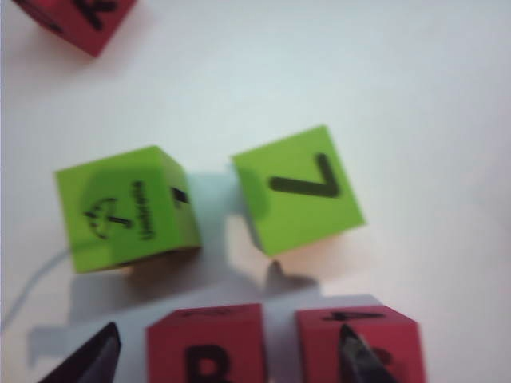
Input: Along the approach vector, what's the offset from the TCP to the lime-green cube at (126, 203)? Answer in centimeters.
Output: 8.2
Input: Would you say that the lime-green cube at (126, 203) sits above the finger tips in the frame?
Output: yes
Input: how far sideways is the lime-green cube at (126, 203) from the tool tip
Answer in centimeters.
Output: left by 5.6
